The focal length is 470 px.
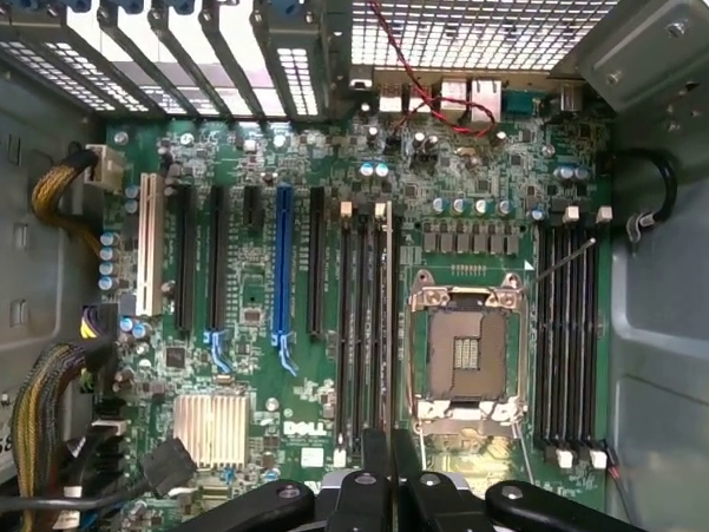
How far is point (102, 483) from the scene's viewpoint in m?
0.276

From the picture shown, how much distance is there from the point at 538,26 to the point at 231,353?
24.4 cm

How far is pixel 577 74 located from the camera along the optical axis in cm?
26.0

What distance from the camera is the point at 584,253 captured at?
0.291 meters

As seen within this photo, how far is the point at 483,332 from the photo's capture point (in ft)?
0.955

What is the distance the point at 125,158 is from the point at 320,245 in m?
0.136

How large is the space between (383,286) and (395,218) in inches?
1.66

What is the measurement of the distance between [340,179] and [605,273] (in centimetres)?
17.9

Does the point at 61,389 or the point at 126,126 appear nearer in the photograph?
the point at 61,389

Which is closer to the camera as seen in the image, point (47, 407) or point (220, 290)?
point (47, 407)

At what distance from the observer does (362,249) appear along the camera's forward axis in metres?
0.291

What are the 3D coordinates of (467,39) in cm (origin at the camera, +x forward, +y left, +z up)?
(22.7, -5.5, 11.1)

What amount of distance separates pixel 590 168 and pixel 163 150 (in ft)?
0.878

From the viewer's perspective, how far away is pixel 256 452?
28.9cm

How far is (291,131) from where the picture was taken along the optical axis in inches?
11.60

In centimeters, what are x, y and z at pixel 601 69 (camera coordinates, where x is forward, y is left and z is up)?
(23.1, -12.3, 9.8)

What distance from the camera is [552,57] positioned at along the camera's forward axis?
0.242m

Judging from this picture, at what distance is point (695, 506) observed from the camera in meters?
0.219

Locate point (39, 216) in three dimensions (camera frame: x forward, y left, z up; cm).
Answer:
(23.3, 16.1, 2.5)

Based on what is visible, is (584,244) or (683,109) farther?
(584,244)

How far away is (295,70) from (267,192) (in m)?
0.091
